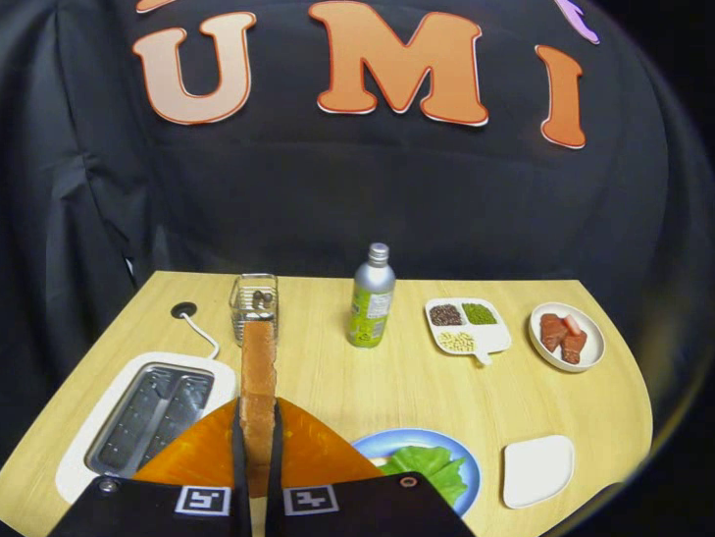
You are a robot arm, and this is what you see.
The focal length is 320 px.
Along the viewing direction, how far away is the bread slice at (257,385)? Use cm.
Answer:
roughly 11.1 centimeters
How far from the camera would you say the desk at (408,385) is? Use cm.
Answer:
roughly 46.2 centimeters
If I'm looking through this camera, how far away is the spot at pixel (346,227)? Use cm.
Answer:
roughly 74.7 centimeters
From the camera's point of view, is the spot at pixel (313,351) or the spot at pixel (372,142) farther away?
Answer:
the spot at pixel (372,142)
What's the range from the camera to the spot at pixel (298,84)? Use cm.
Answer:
roughly 55.2 centimeters
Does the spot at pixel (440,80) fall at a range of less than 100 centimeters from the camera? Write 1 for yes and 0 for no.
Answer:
1
